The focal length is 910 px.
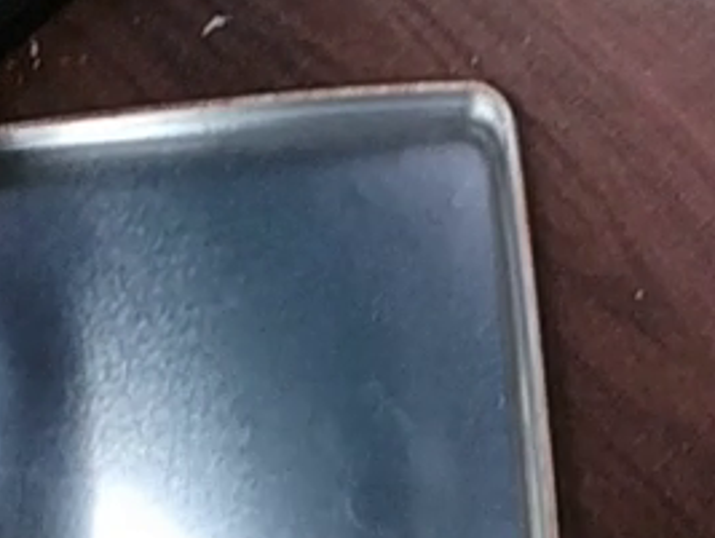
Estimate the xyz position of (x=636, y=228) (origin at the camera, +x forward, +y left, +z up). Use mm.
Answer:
(241, -76, 12)

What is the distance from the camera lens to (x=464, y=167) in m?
0.245

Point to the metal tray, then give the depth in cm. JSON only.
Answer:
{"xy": [228, 116], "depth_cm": 24.8}

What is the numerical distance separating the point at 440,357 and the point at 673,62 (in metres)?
0.113

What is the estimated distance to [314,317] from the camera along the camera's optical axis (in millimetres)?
236

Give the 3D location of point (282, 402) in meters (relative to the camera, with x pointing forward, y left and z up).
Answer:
(0.231, 0.019, -0.034)

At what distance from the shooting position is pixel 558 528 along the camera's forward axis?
0.222 metres

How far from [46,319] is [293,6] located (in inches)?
4.47

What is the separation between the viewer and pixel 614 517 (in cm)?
22.2

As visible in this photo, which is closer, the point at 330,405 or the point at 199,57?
the point at 330,405

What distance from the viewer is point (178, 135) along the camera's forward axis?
25.0 centimetres

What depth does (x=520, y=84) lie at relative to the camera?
253 millimetres

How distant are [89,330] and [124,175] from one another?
0.044 m

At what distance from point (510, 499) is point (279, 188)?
102 mm

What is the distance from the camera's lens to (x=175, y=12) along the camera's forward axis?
262 mm

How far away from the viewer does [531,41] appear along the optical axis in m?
0.256

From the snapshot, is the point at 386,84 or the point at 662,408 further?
the point at 386,84
